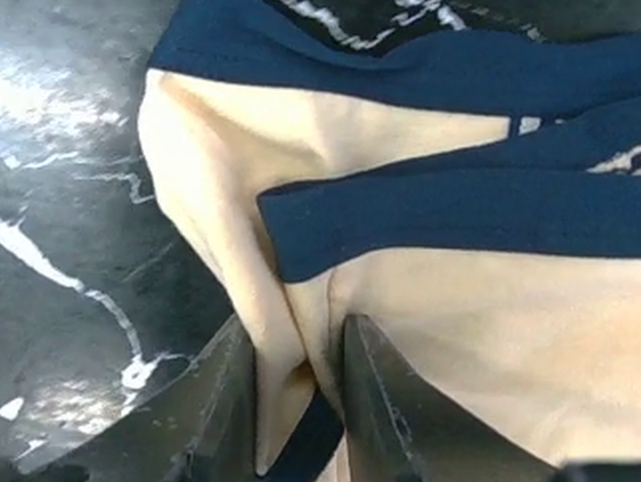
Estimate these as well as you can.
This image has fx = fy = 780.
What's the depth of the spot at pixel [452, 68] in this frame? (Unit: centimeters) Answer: about 14.0 cm
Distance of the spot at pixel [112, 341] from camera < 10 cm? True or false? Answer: false
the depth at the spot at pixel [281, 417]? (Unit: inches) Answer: about 5.7 in
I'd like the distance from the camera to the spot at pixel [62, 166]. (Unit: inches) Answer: about 5.5 in
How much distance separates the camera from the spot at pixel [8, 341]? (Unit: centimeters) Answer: about 14.8 cm
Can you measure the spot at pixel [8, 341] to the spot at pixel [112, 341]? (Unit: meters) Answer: about 0.019 m
